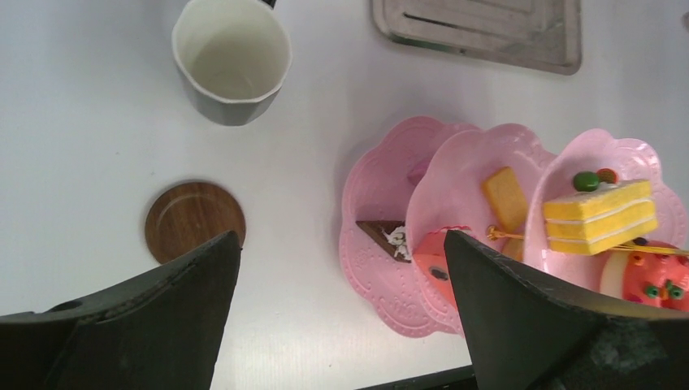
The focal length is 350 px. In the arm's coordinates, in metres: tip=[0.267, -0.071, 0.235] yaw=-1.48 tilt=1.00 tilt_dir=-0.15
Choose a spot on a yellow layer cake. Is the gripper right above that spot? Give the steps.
Yellow layer cake: pixel (600, 214)
Going straight down, the gripper lands at: (268, 229)
Offset right in the image: about 0.160 m
Offset up in the image: about 0.010 m
Image right, in the arm's axes = (cos(yaw), sin(yaw)) = (cos(-1.48), sin(-1.48)) = (0.091, -0.996)
Image up, in the arm's axes = (-sin(yaw), cos(yaw)) = (0.996, 0.091)
Move = offset right * image right + offset up * image up = 0.160 * (0.091, -0.996) + 0.010 * (0.996, 0.091) = (0.025, -0.158) m
Target = tip + move = (0.267, -0.071) + (0.025, -0.158) = (0.292, -0.229) m
Length of the move = sqrt(0.025^2 + (-0.158)^2) = 0.160 m
Lined up (within 0.02 m)? 0.160 >= 0.02, so no
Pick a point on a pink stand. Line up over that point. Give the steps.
Pink stand: pixel (369, 187)
Going straight down, the gripper lands at: (268, 229)
Offset right in the image: about 0.109 m
Offset up in the image: about 0.046 m
Image right, in the arm's axes = (cos(yaw), sin(yaw)) = (cos(-1.48), sin(-1.48)) = (0.091, -0.996)
Image up, in the arm's axes = (-sin(yaw), cos(yaw)) = (0.996, 0.091)
Move = offset right * image right + offset up * image up = 0.109 * (0.091, -0.996) + 0.046 * (0.996, 0.091) = (0.056, -0.104) m
Target = tip + move = (0.267, -0.071) + (0.056, -0.104) = (0.323, -0.175) m
Length of the move = sqrt(0.056^2 + (-0.104)^2) = 0.118 m
Already lined up (within 0.02 m)? 0.118 >= 0.02, so no
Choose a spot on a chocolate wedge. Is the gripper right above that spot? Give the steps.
Chocolate wedge: pixel (385, 237)
Going straight down, the gripper lands at: (268, 229)
Offset right in the image: about 0.125 m
Offset up in the image: about -0.010 m
Image right, in the arm's axes = (cos(yaw), sin(yaw)) = (cos(-1.48), sin(-1.48)) = (0.091, -0.996)
Image up, in the arm's axes = (-sin(yaw), cos(yaw)) = (0.996, 0.091)
Move = offset right * image right + offset up * image up = 0.125 * (0.091, -0.996) + (-0.010) * (0.996, 0.091) = (0.001, -0.125) m
Target = tip + move = (0.267, -0.071) + (0.001, -0.125) = (0.268, -0.196) m
Length of the move = sqrt(0.001^2 + (-0.125)^2) = 0.125 m
Lined up (within 0.02 m)? 0.125 >= 0.02, so no
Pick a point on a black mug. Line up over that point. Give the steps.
Black mug: pixel (223, 112)
Going straight down, the gripper lands at: (268, 229)
Offset right in the image: about -0.048 m
Offset up in the image: about 0.095 m
Image right, in the arm's axes = (cos(yaw), sin(yaw)) = (cos(-1.48), sin(-1.48)) = (0.091, -0.996)
Image up, in the arm's axes = (-sin(yaw), cos(yaw)) = (0.996, 0.091)
Move = offset right * image right + offset up * image up = -0.048 * (0.091, -0.996) + 0.095 * (0.996, 0.091) = (0.090, 0.056) m
Target = tip + move = (0.267, -0.071) + (0.090, 0.056) = (0.357, -0.015) m
Length of the move = sqrt(0.090^2 + 0.056^2) = 0.106 m
Already lined up (within 0.02 m)? 0.106 >= 0.02, so no
